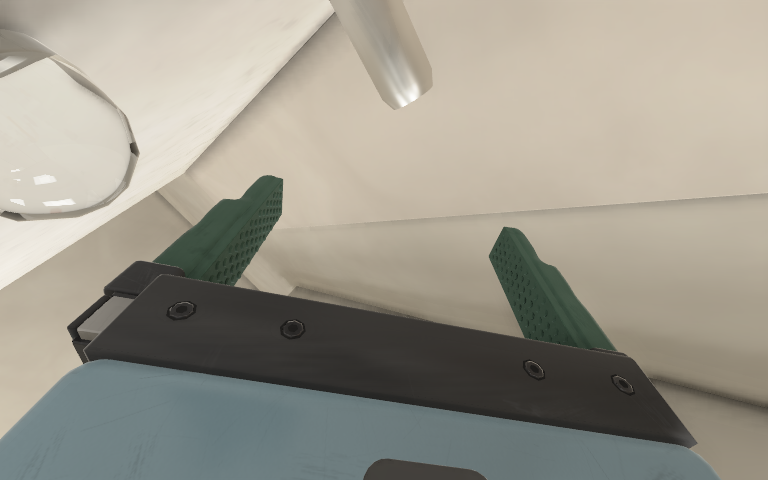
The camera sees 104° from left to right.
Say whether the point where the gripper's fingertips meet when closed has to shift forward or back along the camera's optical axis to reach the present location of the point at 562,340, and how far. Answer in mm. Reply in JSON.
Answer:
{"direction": "back", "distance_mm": 56}

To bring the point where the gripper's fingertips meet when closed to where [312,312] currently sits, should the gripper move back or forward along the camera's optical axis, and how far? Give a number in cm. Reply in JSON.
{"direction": "back", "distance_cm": 9.0}

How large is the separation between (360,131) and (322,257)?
23.71 inches

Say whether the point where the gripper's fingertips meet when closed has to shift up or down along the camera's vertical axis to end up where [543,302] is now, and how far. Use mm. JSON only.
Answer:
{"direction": "down", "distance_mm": 33}

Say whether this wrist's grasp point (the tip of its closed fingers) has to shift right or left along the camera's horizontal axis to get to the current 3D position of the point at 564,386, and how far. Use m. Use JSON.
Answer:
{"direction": "right", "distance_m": 0.032}

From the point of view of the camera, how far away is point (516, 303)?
12.7 centimetres

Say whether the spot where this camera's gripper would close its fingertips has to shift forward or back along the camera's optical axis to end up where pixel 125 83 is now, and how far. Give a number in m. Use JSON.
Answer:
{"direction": "forward", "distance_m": 0.044}

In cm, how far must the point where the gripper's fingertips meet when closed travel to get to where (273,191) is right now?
5.8

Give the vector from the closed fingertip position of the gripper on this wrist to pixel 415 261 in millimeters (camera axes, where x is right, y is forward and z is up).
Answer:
(67, 525, -59)

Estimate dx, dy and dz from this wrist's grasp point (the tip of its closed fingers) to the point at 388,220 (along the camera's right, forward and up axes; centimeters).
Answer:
(0.5, 45.5, 2.9)

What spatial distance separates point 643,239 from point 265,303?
43.4 centimetres

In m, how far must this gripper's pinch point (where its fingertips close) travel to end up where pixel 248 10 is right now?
0.191

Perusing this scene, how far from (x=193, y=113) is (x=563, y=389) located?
0.478 meters

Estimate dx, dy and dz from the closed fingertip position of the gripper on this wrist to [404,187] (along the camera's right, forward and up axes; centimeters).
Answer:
(3.0, 35.7, 7.9)

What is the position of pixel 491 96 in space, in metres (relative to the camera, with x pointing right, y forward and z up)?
(0.117, 0.325, 0.156)

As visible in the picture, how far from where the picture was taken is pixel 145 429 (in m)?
0.040

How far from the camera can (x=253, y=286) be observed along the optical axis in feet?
7.489

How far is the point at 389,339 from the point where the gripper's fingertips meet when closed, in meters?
0.096

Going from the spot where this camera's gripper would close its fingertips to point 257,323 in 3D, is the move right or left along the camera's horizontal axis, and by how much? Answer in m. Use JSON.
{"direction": "left", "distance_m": 0.029}

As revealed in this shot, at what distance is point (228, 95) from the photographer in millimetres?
423
